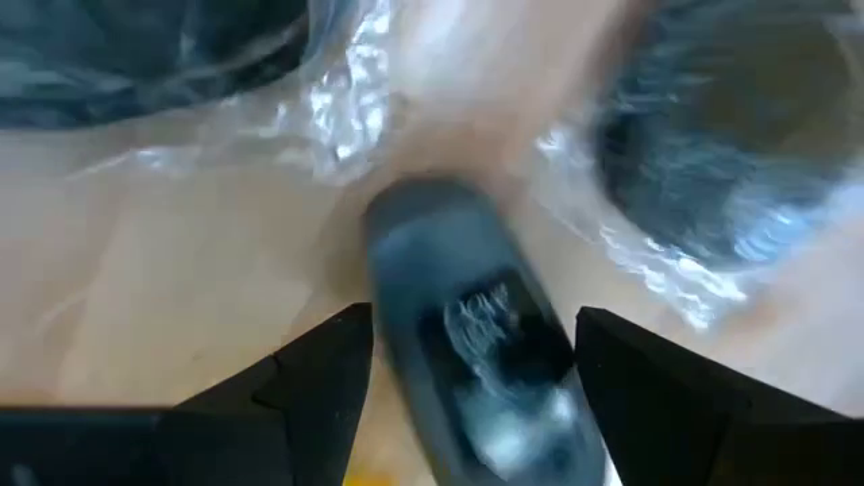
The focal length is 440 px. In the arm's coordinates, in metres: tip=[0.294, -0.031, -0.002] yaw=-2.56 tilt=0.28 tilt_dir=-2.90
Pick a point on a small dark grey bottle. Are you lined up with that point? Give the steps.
Small dark grey bottle: at (465, 353)
Where the gripper would land: (474, 319)
Offset right in the image ≈ -0.007 m
Offset up in the image ≈ 0.004 m
Image right, in the arm's axes = (cos(yaw), sin(yaw)) = (cos(-2.56), sin(-2.56)) = (-0.836, -0.549)
Image up, in the arm's axes = (-sin(yaw), cos(yaw)) = (0.549, -0.836)
Move = offset right × image right + offset up × image up = -0.007 × (-0.836, -0.549) + 0.004 × (0.549, -0.836) = (0.008, 0.000) m
Target = tip + move = (0.294, -0.031) + (0.008, 0.000) = (0.302, -0.031) m
Distance to move = √(0.008² + 0.000²) = 0.008 m
Lined up (within 0.02 m)? 0.008 < 0.02, so yes
